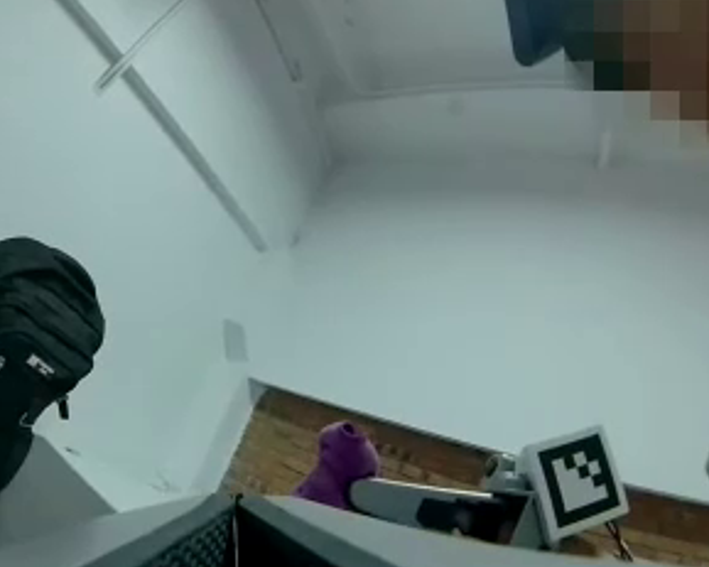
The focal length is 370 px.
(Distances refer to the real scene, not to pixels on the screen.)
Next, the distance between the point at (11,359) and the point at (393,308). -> around 169 cm
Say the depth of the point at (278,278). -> around 215 cm
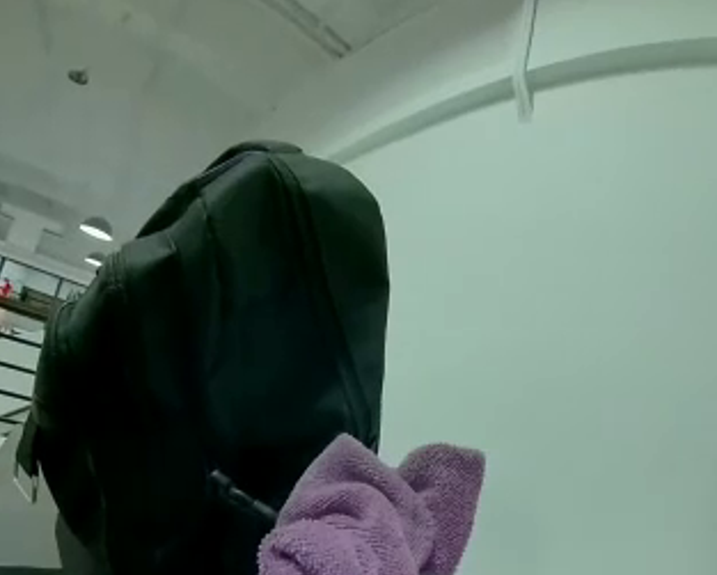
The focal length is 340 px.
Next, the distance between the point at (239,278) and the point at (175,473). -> around 13 cm
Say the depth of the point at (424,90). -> around 140 cm
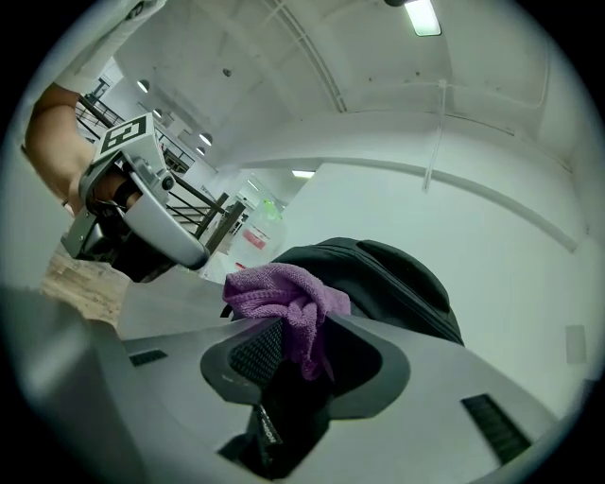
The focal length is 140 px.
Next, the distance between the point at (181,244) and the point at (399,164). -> around 126 cm
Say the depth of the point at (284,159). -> around 188 cm
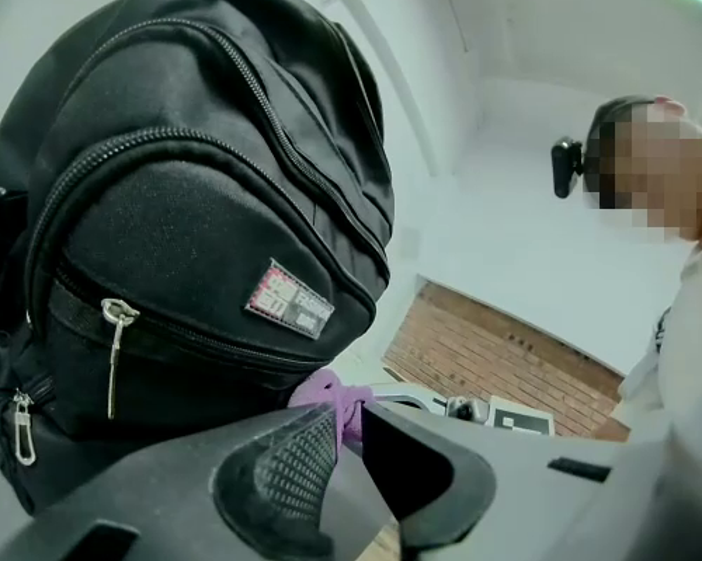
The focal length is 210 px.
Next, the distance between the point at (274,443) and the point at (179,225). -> around 8 cm
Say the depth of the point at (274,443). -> around 6 cm
